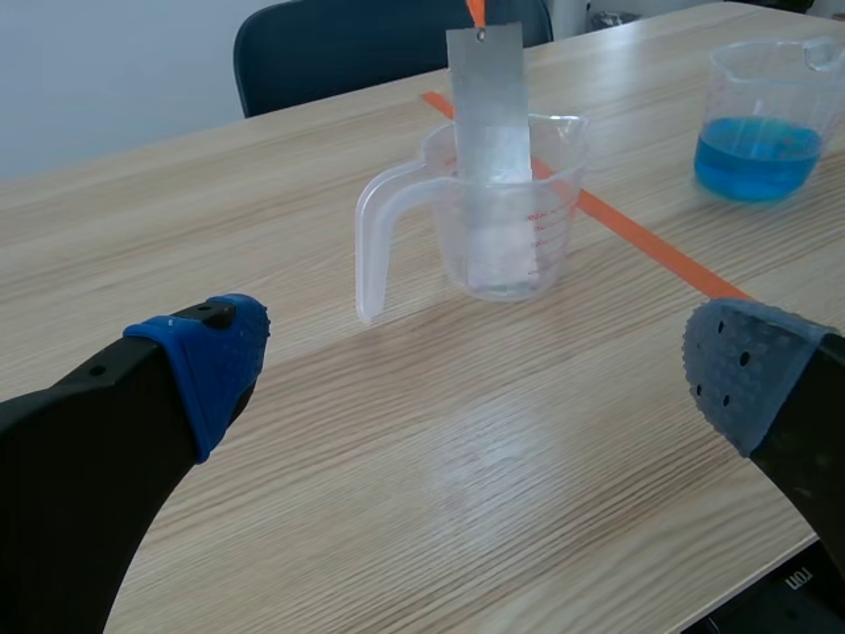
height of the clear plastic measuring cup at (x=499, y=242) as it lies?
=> It stands 3 inches high.
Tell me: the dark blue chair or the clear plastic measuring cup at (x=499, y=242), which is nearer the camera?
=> The clear plastic measuring cup sits closer.
